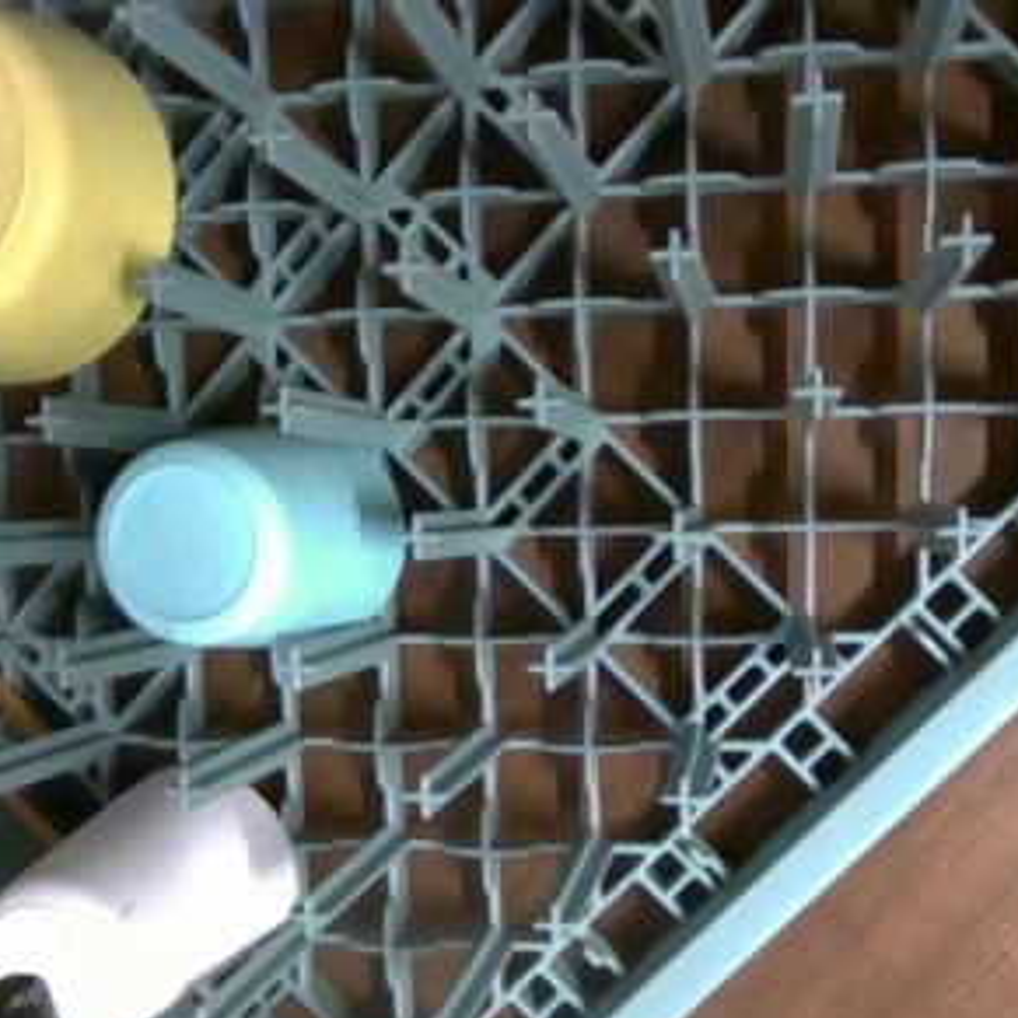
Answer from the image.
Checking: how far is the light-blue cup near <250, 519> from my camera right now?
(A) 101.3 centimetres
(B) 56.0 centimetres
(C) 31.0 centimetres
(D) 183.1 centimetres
(C)

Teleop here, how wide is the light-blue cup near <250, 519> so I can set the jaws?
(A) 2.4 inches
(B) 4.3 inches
(A)

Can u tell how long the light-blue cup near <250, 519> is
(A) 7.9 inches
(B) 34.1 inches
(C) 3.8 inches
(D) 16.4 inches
(C)

